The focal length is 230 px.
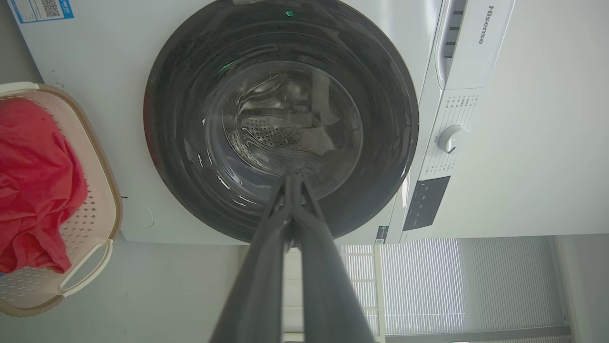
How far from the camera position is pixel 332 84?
1.365 ft

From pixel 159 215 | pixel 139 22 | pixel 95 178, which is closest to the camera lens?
pixel 139 22

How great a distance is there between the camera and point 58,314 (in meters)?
0.46

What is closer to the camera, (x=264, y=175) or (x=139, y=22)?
(x=139, y=22)

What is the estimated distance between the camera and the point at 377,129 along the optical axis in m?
0.43

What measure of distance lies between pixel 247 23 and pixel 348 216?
400mm

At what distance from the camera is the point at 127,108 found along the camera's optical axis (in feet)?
1.43

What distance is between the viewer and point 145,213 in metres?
0.57

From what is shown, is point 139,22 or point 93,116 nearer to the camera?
point 139,22

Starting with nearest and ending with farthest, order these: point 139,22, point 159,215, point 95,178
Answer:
point 139,22
point 95,178
point 159,215

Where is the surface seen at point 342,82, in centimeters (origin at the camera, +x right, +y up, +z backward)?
(7.0, 14.3, -40.6)

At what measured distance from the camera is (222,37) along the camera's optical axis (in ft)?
1.14

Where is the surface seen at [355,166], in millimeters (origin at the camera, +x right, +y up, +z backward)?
(106, -3, -473)

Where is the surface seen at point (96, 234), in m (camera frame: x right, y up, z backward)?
(-0.398, -0.134, -0.436)

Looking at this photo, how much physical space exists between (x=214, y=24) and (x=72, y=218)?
0.47 metres

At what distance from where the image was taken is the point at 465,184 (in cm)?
56.6

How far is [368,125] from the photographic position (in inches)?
17.01

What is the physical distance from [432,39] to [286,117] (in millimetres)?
289

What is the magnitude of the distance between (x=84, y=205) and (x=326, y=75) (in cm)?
53.2

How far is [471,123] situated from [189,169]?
571 millimetres

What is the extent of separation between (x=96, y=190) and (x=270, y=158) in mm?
347

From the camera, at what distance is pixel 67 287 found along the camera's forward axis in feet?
1.14

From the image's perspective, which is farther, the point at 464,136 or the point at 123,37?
the point at 464,136
